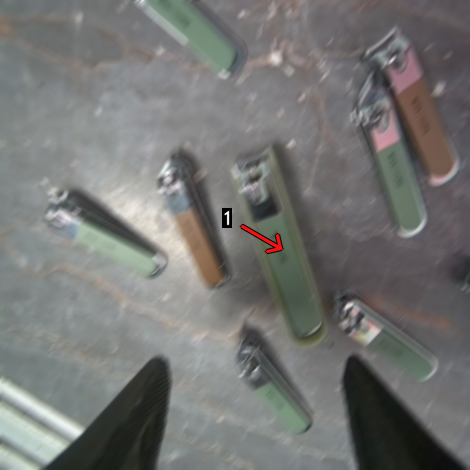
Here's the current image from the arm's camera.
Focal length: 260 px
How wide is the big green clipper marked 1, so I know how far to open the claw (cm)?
1.8 cm
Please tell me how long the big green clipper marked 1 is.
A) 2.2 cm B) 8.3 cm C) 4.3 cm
B
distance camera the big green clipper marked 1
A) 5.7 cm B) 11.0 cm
B
